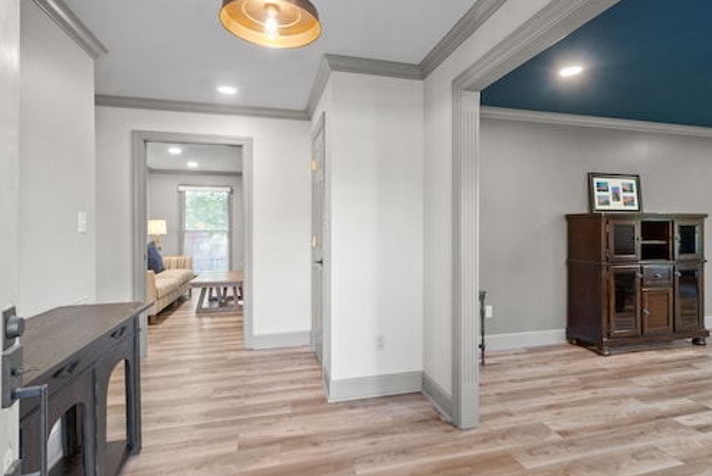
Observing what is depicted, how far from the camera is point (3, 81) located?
0.74m

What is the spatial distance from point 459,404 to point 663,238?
3.13 metres

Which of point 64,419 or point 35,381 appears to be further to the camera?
point 64,419

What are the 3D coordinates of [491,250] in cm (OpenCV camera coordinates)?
(141, 13, 387)

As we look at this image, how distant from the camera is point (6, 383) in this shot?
0.77 metres

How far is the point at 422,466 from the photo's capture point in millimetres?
2011

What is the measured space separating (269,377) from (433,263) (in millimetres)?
1661

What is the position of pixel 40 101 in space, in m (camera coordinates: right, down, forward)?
(-1.71, -0.75, 2.13)

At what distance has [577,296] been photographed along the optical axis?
12.8 ft

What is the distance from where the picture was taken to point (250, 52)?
8.76 feet

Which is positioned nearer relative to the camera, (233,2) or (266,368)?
(233,2)

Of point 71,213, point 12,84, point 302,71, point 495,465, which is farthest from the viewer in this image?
point 302,71

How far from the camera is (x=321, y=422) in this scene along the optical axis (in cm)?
248

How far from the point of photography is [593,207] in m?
4.02

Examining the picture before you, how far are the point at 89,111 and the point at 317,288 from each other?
7.16 feet

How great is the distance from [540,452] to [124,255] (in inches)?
146

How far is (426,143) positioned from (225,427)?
2.33 meters

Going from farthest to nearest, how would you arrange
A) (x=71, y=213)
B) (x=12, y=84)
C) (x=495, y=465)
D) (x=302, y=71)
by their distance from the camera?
1. (x=302, y=71)
2. (x=71, y=213)
3. (x=495, y=465)
4. (x=12, y=84)

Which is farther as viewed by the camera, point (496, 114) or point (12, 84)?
point (496, 114)

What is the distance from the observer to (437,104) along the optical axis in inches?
101

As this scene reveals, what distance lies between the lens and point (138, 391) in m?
2.16

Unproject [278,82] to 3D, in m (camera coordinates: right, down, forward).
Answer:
(-0.65, -1.33, 3.21)

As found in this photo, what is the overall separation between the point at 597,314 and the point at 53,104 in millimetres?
4599
